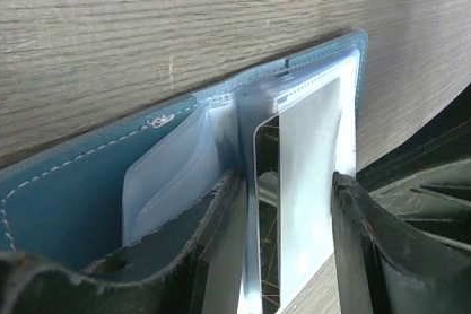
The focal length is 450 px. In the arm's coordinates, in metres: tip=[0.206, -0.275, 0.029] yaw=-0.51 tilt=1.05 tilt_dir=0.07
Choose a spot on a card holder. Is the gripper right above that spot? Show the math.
Card holder: at (84, 199)
Going straight down, the gripper lands at: (280, 180)
Offset right in the picture: about -0.059 m
Offset up in the picture: about 0.017 m (as if seen from straight overhead; perspective puts the point's pixel below the landing spot)
Picture right, in the arm's axes = (cos(yaw), sin(yaw)) = (cos(-0.51), sin(-0.51)) = (0.873, -0.488)
Picture up, in the arm's axes = (-sin(yaw), cos(yaw)) = (0.488, 0.873)
Move = offset right * picture right + offset up * picture up = -0.059 * (0.873, -0.488) + 0.017 * (0.488, 0.873) = (-0.043, 0.044) m
Target = tip + move = (0.206, -0.275) + (-0.043, 0.044) = (0.163, -0.231) m
Distance to move = sqrt((-0.043)^2 + 0.044^2) = 0.062 m
Lined up (within 0.02 m)? 0.062 >= 0.02, so no
